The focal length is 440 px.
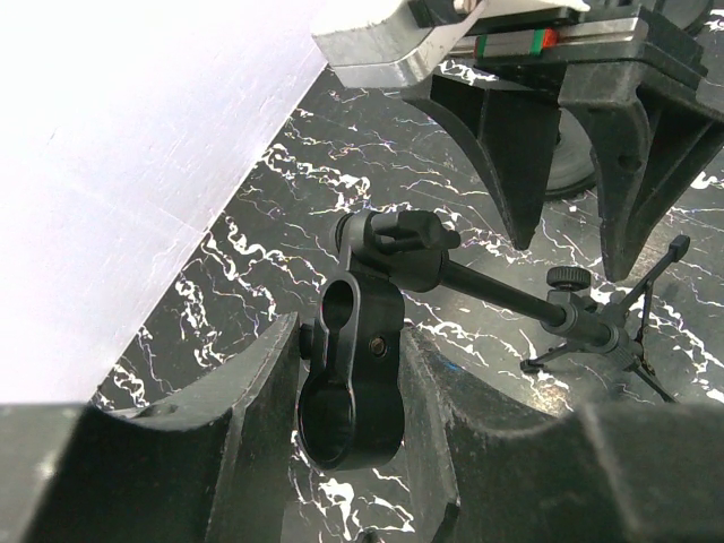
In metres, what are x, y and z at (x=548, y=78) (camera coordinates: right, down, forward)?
(0.073, -0.074, 0.164)

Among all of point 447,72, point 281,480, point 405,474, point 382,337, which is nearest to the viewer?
point 281,480

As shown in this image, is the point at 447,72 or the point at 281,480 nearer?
the point at 281,480

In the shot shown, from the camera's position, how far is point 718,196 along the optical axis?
0.374m

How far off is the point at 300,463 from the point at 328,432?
1.247ft

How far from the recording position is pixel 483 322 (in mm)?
431

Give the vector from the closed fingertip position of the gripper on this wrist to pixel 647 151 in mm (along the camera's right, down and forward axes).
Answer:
(104, -61, 3)

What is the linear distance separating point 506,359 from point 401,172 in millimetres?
259

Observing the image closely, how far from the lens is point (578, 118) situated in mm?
148

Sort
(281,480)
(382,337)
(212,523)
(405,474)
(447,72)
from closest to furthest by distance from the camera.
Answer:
(212,523) → (281,480) → (382,337) → (405,474) → (447,72)

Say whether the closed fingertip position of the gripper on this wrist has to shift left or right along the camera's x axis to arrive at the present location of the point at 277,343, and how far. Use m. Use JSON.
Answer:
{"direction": "left", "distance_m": 0.018}

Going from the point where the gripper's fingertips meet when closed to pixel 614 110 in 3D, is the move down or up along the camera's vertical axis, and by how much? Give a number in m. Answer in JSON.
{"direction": "up", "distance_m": 0.068}

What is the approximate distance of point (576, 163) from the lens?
42.6 cm

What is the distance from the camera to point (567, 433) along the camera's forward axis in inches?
1.55

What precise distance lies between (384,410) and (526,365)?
0.311 meters

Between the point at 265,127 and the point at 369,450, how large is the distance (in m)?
0.633

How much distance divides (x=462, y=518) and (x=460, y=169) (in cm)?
47.7

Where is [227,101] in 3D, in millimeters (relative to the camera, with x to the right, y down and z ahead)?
(-176, -244, 619)

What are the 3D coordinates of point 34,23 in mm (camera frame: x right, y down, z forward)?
(-326, -258, 448)

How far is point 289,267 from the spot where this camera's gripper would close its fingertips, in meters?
0.437

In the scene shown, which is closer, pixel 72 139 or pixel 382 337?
pixel 382 337

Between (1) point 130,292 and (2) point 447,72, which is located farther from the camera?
(1) point 130,292

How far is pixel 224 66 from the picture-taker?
594 mm

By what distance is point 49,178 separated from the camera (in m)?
0.516

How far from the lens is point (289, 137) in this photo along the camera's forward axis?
67.1 centimetres

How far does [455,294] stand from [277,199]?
0.305m

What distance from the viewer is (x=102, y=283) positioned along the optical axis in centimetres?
61.4
